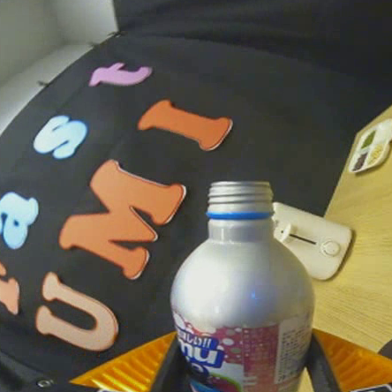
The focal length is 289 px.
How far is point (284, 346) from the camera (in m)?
0.106
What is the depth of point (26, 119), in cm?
72.8
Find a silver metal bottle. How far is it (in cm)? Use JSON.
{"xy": [240, 301], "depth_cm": 9.9}
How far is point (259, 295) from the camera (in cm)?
10.0
